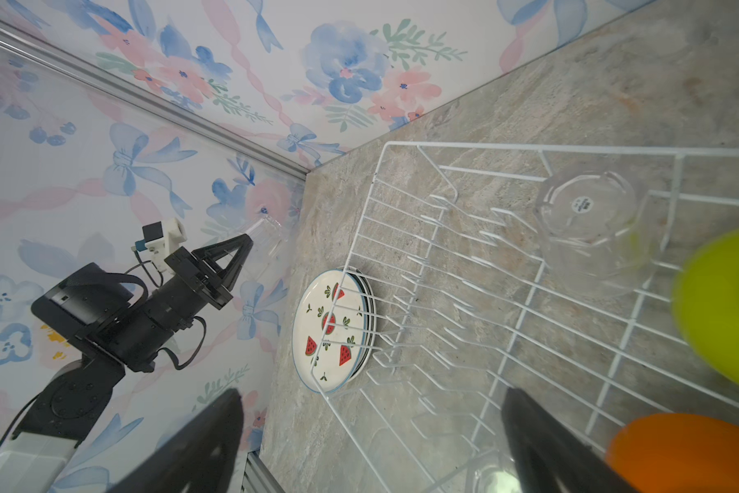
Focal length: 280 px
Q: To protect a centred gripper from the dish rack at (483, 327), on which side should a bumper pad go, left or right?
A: right
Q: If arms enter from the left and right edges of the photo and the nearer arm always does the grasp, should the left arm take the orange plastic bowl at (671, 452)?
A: no
